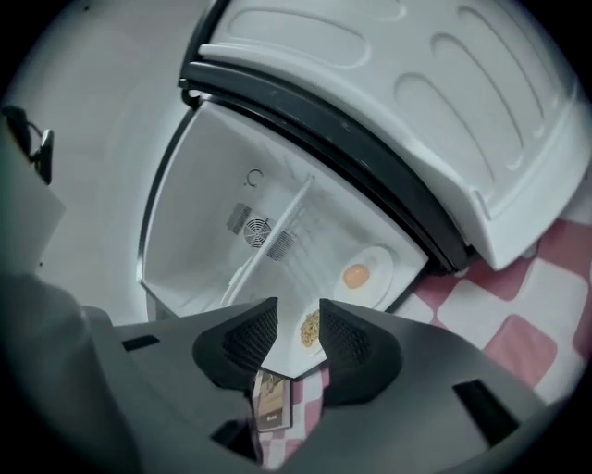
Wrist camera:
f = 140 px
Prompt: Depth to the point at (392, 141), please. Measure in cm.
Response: around 8 cm

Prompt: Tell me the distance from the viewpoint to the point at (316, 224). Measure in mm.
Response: around 381 mm

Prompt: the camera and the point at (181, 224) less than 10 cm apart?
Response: no

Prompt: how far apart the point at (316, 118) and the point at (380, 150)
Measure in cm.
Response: around 6 cm

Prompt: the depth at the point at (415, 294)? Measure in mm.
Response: around 196 mm

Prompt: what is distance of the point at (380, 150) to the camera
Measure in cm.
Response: around 9 cm

